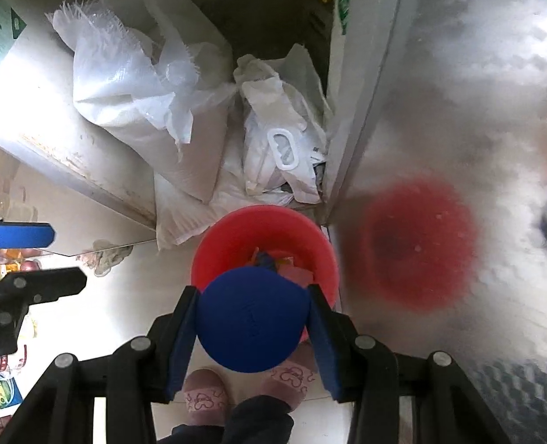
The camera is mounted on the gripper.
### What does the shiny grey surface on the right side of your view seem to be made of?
It seems to be made of metal.

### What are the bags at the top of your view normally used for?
They are normally used for holding and carrying things.

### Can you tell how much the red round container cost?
No, I can't tell its price.

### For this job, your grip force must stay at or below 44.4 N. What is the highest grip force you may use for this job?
44.4 N

### What is the true 3D distance from point column 142, row 344 to the blue bottle cap near column 250, row 318?
1.8 inches

### Need depth of point column 53, row 192 from the camera.
10.9 inches

### Give me the depth of the blue bottle cap near column 250, row 318.
4.0 inches

